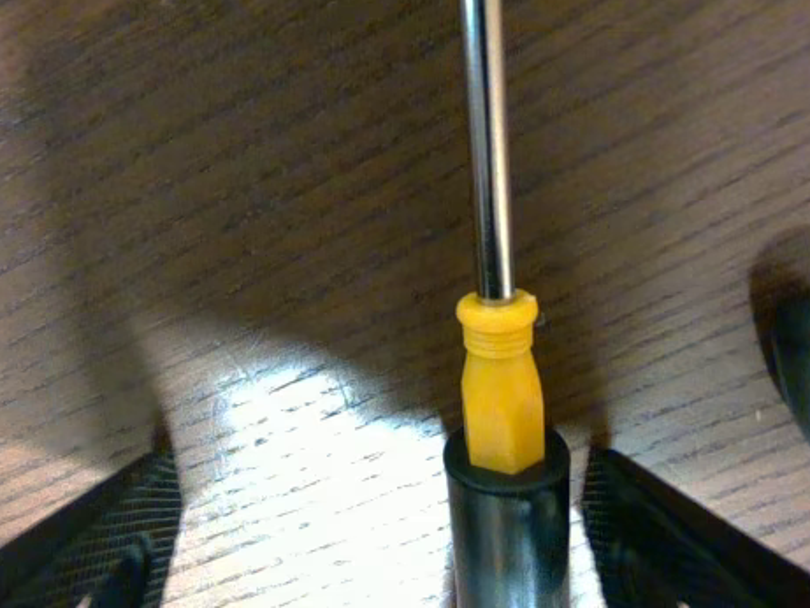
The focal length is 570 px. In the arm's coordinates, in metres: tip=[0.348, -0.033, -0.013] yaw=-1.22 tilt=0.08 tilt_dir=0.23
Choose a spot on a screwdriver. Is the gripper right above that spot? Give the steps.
Screwdriver: at (506, 452)
Going straight down, the gripper lands at: (376, 489)
Gap right in the image ≈ 0.018 m
Gap up in the image ≈ 0.019 m
Image right, in the arm's axes = (cos(yaw), sin(yaw)) = (cos(-1.22), sin(-1.22)) = (0.344, -0.939)
Image up, in the arm's axes = (-sin(yaw), cos(yaw)) = (0.939, 0.344)
Move = gap right × image right + gap up × image up = 0.018 × (0.344, -0.939) + 0.019 × (0.939, 0.344) = (0.024, -0.010) m
Target = tip + move = (0.348, -0.033) + (0.024, -0.010) = (0.372, -0.043) m
Length of the move = √(0.024² + (-0.010)²) = 0.026 m
Lined up (within 0.02 m)? 0.026 ≥ 0.02, so no
